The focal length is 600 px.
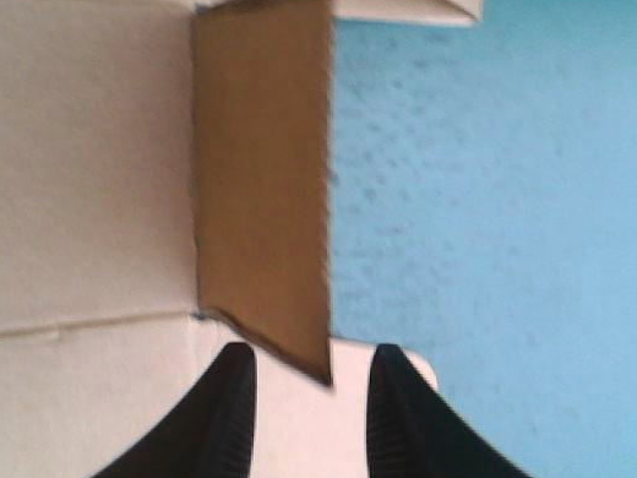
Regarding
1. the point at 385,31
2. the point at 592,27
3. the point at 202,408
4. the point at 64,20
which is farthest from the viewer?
the point at 592,27

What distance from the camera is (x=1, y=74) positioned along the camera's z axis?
0.534 ft

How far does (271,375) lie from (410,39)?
13.3 centimetres

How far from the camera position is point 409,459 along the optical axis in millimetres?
85

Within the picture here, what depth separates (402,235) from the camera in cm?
23.4

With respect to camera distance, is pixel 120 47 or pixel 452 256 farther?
pixel 452 256

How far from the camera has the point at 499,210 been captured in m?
0.25

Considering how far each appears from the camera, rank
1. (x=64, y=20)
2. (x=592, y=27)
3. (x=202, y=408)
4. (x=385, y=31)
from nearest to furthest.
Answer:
(x=202, y=408) < (x=64, y=20) < (x=385, y=31) < (x=592, y=27)

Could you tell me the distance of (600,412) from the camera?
12.09 inches

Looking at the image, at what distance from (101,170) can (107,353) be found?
59 millimetres

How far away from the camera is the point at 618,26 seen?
263 mm

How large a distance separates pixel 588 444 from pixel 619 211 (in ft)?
0.39

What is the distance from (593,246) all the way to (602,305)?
1.24 inches

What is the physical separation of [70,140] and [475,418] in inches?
7.87

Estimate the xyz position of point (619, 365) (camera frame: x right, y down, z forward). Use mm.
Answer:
(147, 62, 302)

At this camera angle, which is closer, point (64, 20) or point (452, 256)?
point (64, 20)

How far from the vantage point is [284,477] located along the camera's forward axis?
0.23m

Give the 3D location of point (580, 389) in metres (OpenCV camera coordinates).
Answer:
(0.125, 0.072, 0.297)

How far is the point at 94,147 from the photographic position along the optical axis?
176 mm

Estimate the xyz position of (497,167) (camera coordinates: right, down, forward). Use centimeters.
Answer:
(7.3, -2.9, 24.8)

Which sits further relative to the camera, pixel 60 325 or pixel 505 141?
pixel 505 141

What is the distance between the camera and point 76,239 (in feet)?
0.59

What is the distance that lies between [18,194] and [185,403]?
10.7 cm
